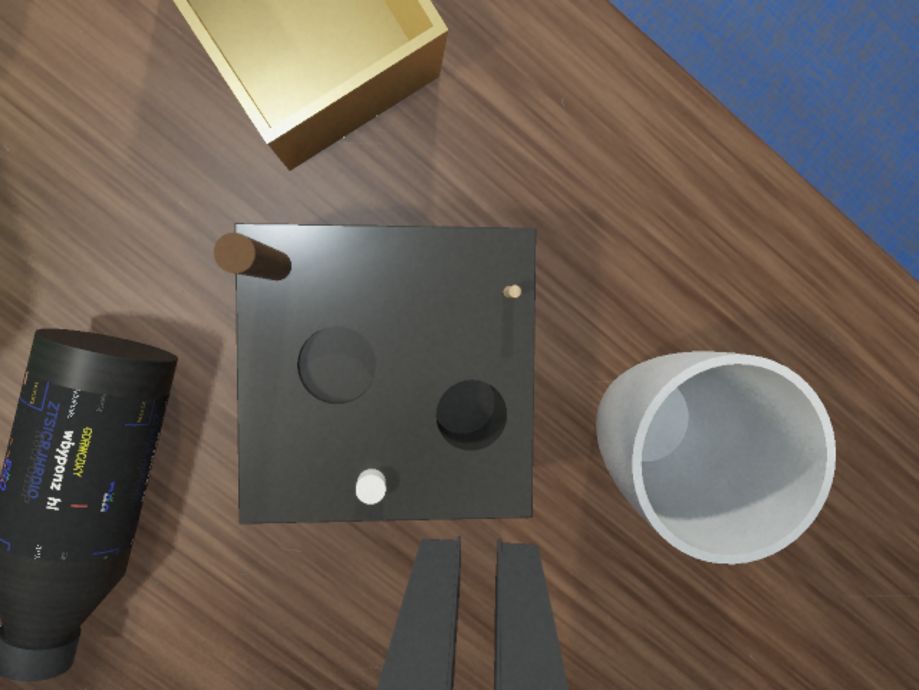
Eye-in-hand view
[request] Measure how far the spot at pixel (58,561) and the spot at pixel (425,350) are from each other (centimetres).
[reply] 16.1 centimetres
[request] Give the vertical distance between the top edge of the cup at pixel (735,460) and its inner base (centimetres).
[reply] 8.8 centimetres
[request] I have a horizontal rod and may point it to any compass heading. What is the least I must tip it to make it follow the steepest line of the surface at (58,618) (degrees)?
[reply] 43°
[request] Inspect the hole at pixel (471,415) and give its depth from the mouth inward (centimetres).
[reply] 3.3 centimetres
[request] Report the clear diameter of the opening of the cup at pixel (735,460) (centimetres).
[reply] 6.8 centimetres
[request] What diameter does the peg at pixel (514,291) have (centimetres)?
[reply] 0.4 centimetres
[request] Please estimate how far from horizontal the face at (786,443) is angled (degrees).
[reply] 86°
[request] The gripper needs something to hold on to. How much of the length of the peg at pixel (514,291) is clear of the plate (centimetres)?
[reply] 1.2 centimetres
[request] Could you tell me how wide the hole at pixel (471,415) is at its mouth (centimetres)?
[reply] 2.6 centimetres
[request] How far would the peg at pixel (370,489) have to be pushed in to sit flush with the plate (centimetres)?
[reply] 0.9 centimetres
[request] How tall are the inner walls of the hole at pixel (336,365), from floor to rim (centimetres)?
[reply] 0.6 centimetres
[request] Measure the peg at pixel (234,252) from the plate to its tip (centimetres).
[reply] 6.3 centimetres
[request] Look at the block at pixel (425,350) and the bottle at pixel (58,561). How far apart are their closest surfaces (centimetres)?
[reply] 3.5 centimetres
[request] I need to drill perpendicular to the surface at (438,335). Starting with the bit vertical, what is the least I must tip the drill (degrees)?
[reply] 0°
